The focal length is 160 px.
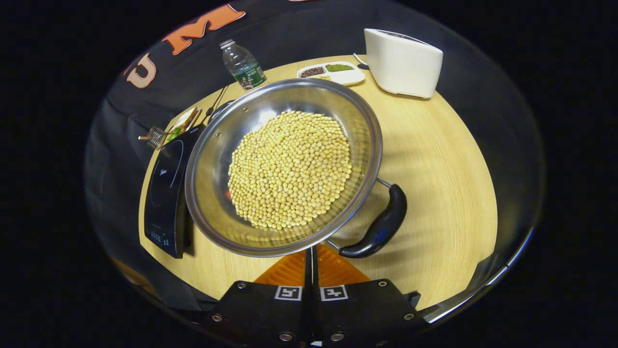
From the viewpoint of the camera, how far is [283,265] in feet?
0.32

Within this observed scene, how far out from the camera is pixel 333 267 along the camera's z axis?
9.4 cm

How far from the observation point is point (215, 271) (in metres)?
0.19

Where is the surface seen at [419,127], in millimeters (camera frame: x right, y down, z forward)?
(184, -95, 199)

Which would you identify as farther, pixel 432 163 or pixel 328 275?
pixel 432 163

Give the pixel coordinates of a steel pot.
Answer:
(372,140)

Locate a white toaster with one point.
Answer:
[402,62]

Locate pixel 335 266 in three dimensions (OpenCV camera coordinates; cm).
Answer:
(1.9, 7.3, 9.4)

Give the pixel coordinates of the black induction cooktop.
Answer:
(164, 188)

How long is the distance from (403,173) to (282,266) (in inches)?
7.31

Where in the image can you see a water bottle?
(243, 65)

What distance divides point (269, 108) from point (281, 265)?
24.1 cm

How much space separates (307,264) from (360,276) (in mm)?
40

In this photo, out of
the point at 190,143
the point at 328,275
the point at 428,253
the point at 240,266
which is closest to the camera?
the point at 328,275

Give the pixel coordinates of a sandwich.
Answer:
(183, 123)

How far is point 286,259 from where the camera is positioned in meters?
0.10

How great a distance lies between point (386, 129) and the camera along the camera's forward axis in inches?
8.35

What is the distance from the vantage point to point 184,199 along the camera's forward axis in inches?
8.80

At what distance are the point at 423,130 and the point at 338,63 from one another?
1.089 feet

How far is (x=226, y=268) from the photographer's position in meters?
0.19

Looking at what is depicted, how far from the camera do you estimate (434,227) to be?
138mm

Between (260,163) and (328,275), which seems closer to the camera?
(328,275)
